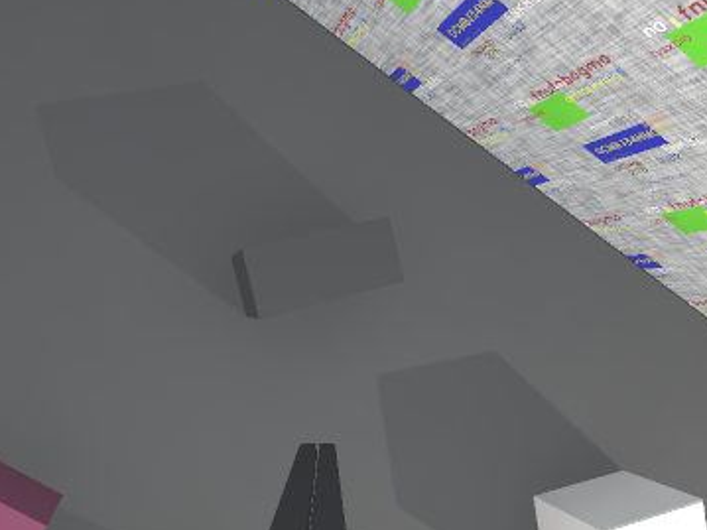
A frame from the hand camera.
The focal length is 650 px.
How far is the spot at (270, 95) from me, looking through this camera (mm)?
Approx. 292mm.
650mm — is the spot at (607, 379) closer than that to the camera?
Yes.
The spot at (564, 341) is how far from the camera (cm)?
Approx. 32.7cm.
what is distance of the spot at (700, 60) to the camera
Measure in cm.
Approx. 59.2cm.
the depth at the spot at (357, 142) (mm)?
Approx. 302mm.
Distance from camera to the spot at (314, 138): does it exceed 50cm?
No.
